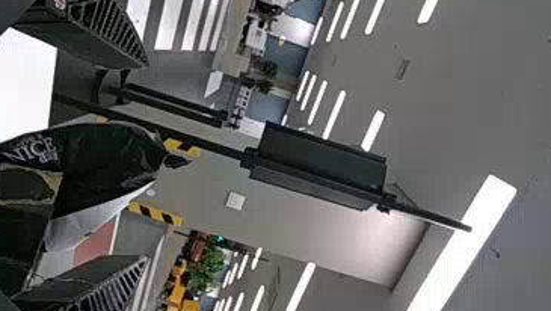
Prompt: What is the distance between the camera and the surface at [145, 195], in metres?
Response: ~2.50 metres

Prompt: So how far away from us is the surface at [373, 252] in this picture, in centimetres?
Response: ~263 centimetres

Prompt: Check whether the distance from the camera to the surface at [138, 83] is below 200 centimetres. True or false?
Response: false

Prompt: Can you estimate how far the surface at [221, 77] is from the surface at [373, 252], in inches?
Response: ~229 inches

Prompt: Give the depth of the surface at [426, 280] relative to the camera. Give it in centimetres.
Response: ~243 centimetres

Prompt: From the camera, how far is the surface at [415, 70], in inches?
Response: ~148 inches

